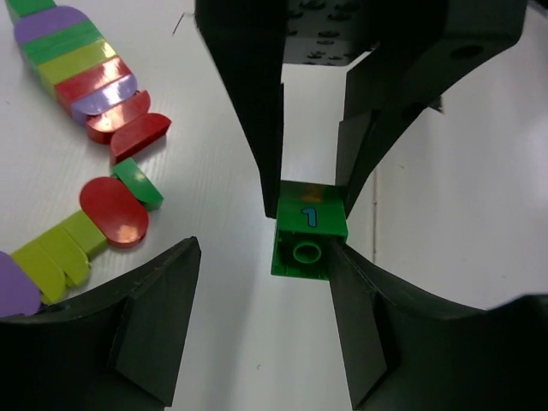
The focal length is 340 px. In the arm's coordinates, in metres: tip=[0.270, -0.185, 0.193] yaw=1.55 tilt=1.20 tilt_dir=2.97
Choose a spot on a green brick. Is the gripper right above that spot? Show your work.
Green brick: at (301, 241)
Where the gripper would land: (199, 281)
Offset right in the picture ≈ 0.017 m
Offset up in the picture ≈ 0.003 m
Picture right, in the arm's axes = (cos(yaw), sin(yaw)) = (cos(1.55), sin(1.55)) = (0.021, 1.000)
Picture up, in the arm's axes = (-sin(yaw), cos(yaw)) = (-1.000, 0.021)
Move = offset right × picture right + offset up × picture up = 0.017 × (0.021, 1.000) + 0.003 × (-1.000, 0.021) = (-0.003, 0.017) m
Target = tip + move = (0.270, -0.185) + (-0.003, 0.017) = (0.267, -0.168) m
Length of the move = √((-0.003)² + 0.017²) = 0.017 m
Lined up (within 0.02 m)? 0.017 < 0.02, so yes
